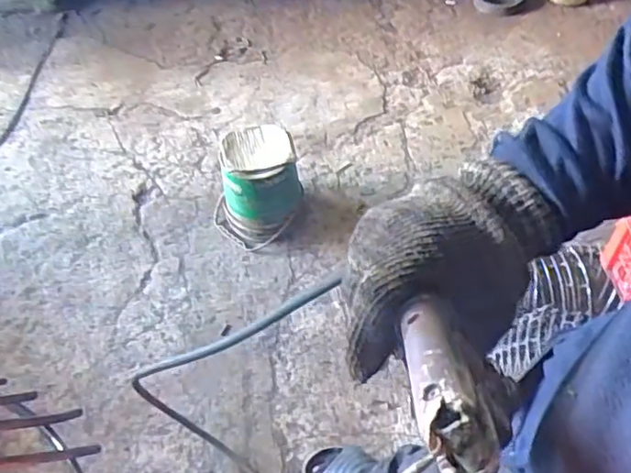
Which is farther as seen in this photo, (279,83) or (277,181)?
(279,83)

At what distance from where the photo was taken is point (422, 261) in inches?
12.99

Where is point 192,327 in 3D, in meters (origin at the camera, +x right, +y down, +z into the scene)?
(-0.279, 0.207, 1.381)

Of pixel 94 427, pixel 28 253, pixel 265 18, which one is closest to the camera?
pixel 94 427

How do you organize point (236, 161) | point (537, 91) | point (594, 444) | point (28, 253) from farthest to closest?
point (537, 91) → point (28, 253) → point (236, 161) → point (594, 444)

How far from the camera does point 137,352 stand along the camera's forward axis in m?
1.344

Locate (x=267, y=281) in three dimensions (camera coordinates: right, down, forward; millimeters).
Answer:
(-115, 108, 1456)

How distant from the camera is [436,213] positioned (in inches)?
13.91

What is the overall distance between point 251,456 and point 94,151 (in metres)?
0.978

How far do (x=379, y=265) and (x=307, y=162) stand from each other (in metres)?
1.364

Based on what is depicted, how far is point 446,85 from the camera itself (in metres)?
1.869

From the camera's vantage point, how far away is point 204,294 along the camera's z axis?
4.716 ft

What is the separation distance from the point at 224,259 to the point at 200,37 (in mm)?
911

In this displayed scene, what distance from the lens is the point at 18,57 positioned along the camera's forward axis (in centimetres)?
191.1

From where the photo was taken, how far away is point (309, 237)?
152.2cm

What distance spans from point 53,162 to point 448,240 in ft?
5.222

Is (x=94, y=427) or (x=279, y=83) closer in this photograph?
(x=94, y=427)

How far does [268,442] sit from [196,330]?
0.310 meters

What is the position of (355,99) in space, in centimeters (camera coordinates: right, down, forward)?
(12.0, -41.3, 183.5)

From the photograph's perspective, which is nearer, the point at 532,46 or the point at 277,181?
the point at 277,181

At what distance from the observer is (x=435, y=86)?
1.856 m

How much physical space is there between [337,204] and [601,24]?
3.654 ft

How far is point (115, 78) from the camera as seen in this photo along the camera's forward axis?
1.899 meters
